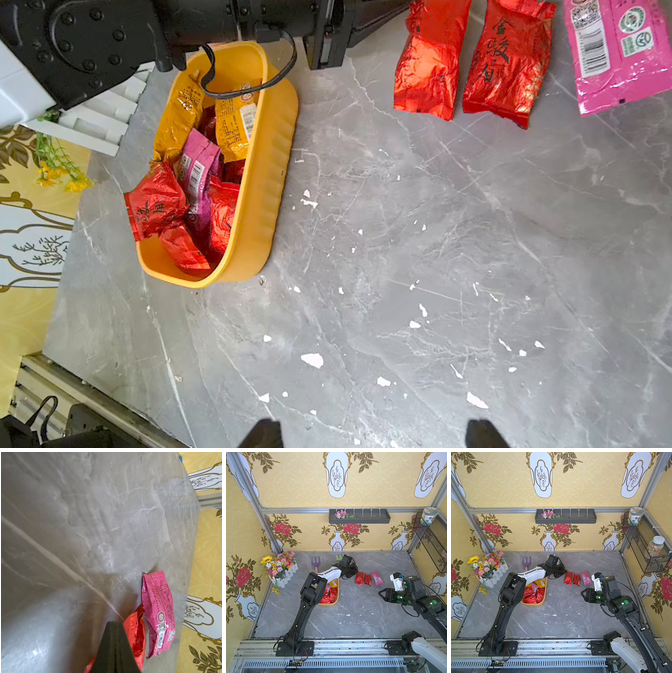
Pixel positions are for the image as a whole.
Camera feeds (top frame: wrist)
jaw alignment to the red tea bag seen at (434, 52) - Right: 5.3 cm, up: 7.4 cm
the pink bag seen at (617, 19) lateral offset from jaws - Right: 16.1 cm
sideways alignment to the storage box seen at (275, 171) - Left: 9.9 cm
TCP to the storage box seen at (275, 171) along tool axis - 30.9 cm
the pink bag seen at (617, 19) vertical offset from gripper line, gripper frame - Up: 9.5 cm
